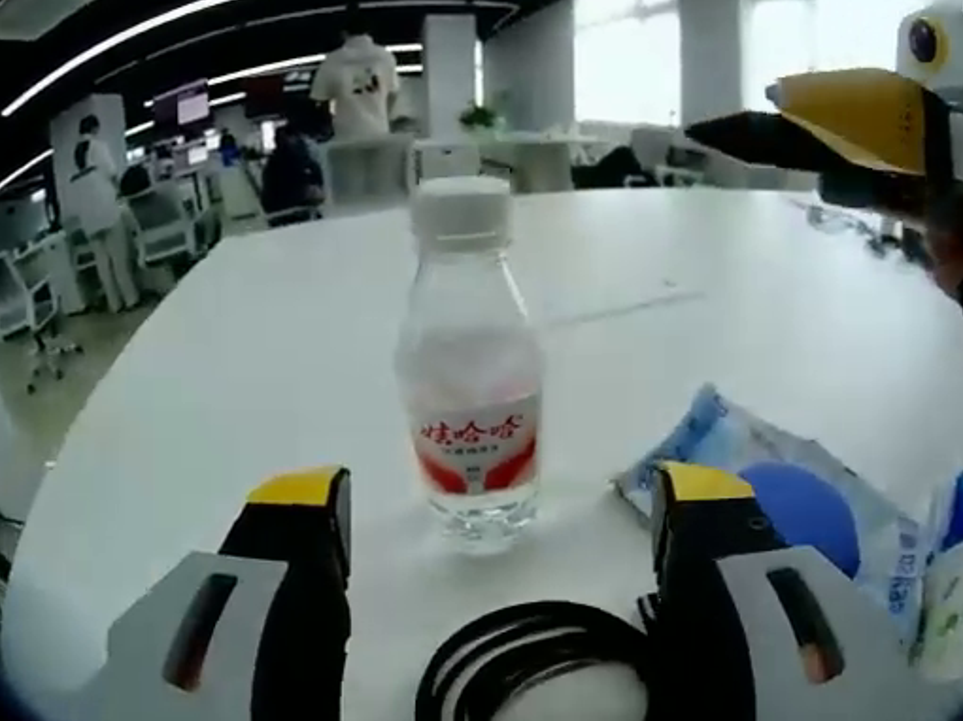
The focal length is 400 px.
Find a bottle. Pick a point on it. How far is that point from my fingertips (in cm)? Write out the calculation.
Where the fingertips would meet: at (482, 456), depth ≈ 12.4 cm
Bottle: at (469, 359), depth ≈ 12.5 cm
Forward = object depth - fingertip depth = 12.5 - 12.4 = 0.1 cm
Right of the fingertips ≈ -0.4 cm
Down from the fingertips ≈ -3.2 cm
Distance = √(forward² + right² + down²) = √(0.1² + (-0.4)² + (-3.2)²) = 3.2 cm
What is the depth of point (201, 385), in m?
0.305
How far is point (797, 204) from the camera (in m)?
1.008
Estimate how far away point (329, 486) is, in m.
0.092
